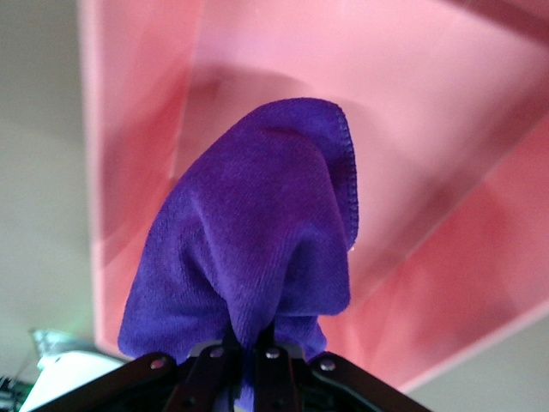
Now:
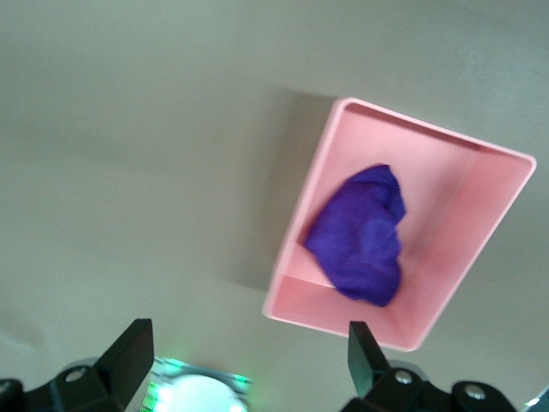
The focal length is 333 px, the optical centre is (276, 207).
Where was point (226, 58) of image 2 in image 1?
out of view
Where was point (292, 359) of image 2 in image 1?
hidden
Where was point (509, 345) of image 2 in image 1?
[513, 378]
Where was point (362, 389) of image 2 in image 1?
on the gripper
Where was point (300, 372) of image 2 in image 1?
hidden
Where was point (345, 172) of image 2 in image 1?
[260, 93]
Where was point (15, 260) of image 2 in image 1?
out of view
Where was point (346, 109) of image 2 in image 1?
out of view
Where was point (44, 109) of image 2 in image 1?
out of view
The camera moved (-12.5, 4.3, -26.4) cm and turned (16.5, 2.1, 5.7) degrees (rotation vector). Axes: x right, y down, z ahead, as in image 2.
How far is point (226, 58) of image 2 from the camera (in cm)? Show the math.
Same point in image 1: out of view, so can't triangulate
Estimated depth ≈ 43.3 cm
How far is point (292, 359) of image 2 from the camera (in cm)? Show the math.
Same point in image 1: hidden, so can't triangulate
Estimated depth ≈ 66.3 cm
